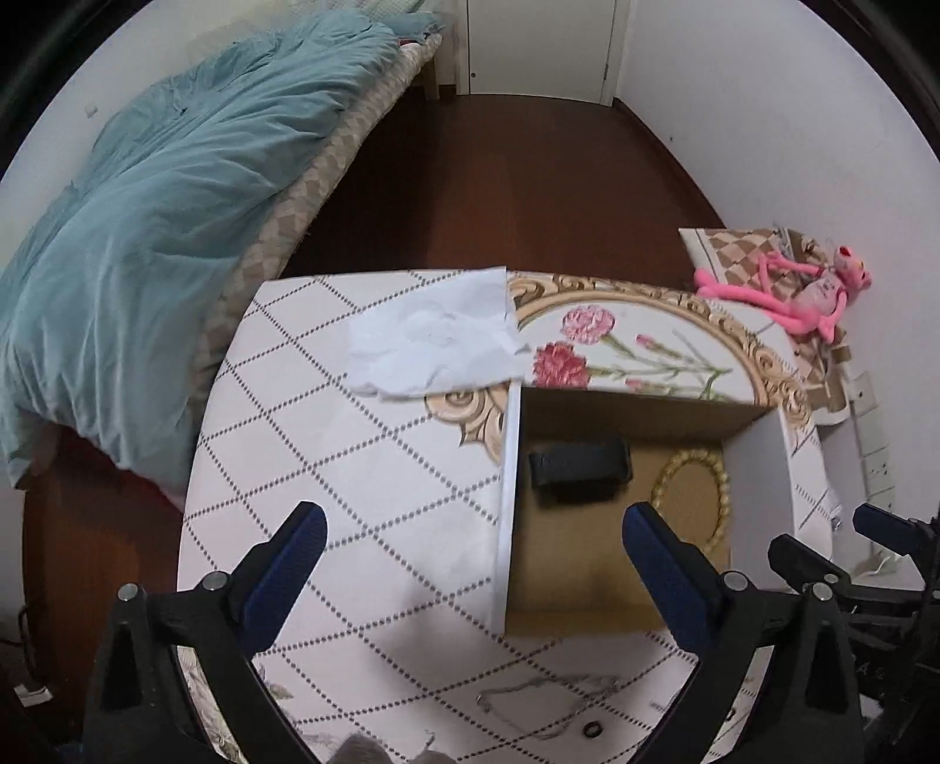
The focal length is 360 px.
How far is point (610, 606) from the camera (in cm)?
19.0
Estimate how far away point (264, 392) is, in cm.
25.6
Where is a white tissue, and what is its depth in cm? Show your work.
Pixel: (435, 347)
Opposite edges: (346, 360), (516, 320)
Size in the image = √((516 − 346)² + (360 − 320)²) = 175 px
Real size ≈ 13.3 cm
Distance from the camera = focal length × real size ÷ size in the image = 360 × 13.3 ÷ 175 = 27.4 cm
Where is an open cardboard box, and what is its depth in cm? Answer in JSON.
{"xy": [512, 488], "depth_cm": 15.5}
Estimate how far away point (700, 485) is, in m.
0.22
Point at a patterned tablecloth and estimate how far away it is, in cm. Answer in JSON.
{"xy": [353, 471], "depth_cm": 23.1}
